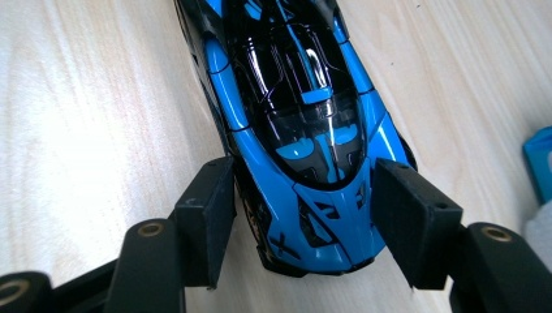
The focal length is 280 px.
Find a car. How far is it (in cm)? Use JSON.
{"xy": [307, 131], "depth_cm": 8.6}
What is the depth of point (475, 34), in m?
0.19
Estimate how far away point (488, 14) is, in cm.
20.0
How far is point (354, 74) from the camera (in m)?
0.10
